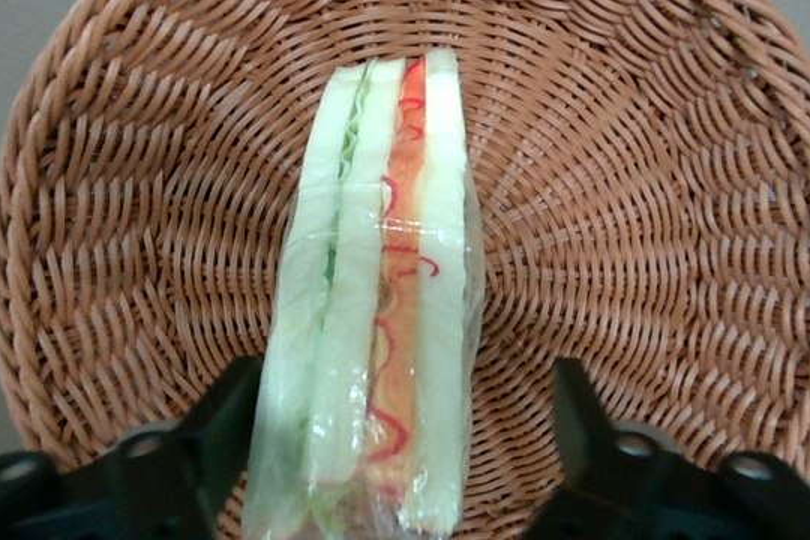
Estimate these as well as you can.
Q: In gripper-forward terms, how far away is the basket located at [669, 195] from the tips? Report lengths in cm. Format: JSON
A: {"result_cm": 7.5}
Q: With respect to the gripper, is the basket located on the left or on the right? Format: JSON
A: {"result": "right"}
